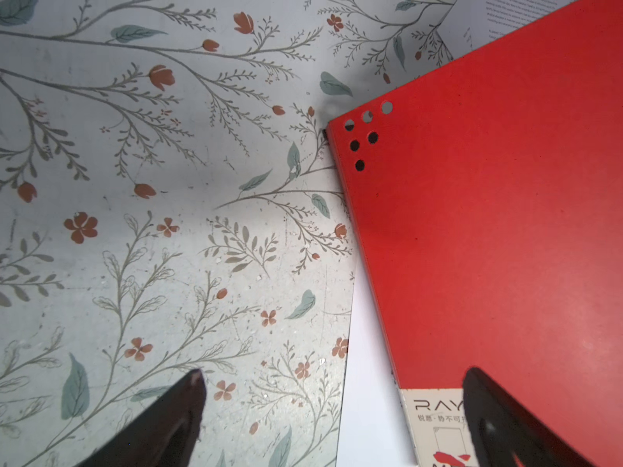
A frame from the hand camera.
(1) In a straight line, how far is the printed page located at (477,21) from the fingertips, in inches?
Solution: Something like 15.4 in.
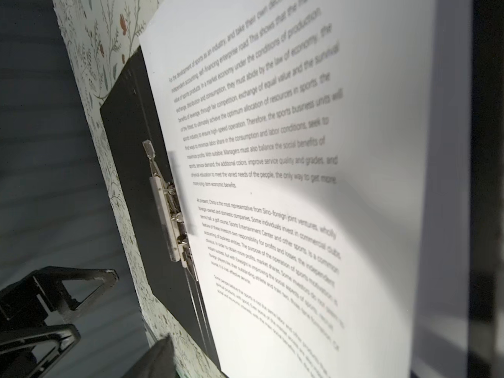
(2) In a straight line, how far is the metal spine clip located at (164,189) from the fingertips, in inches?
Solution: Something like 7.2 in.
